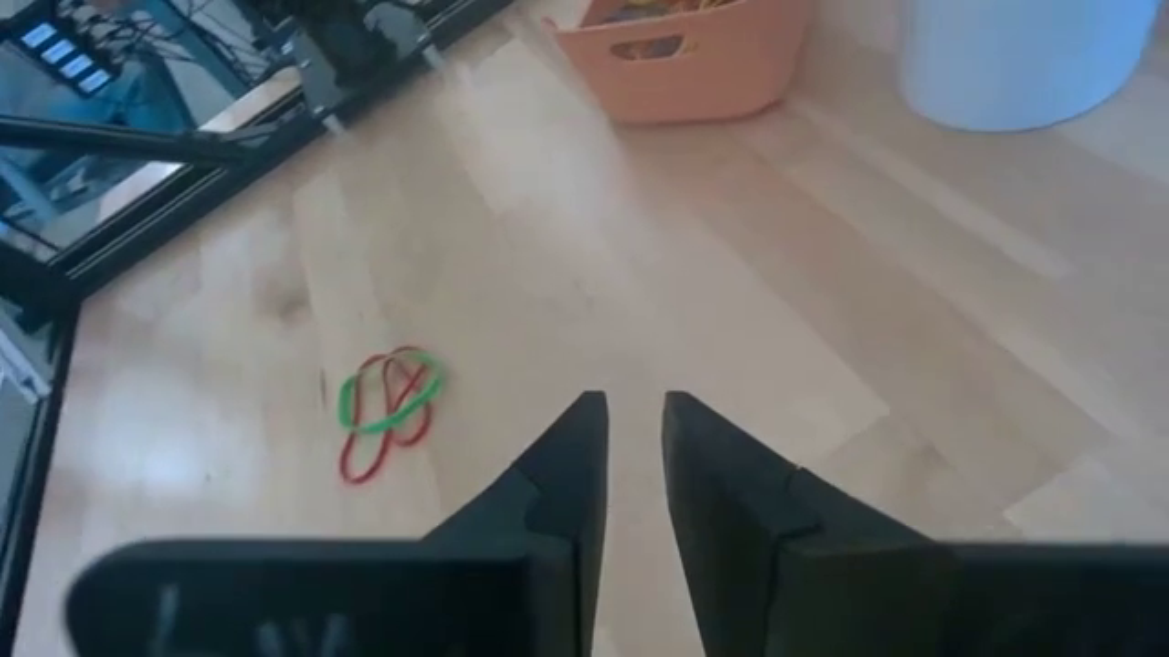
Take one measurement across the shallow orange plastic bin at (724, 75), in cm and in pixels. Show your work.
Actual size ≈ 12.1 cm
Edges: (572, 61), (795, 61)
Size in pixels = 795 - 572 = 223 px
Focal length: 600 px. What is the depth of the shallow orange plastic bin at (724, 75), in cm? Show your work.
Depth = focal length × actual size / size in pixels = 600 × 12.1 / 223 = 32.6 cm
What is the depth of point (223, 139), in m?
0.521
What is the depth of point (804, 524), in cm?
6.1
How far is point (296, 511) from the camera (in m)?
0.317
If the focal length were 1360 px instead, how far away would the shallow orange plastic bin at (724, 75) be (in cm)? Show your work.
Depth = focal length × actual size / size in pixels = 1360 × 12.1 / 223 = 73.8 cm
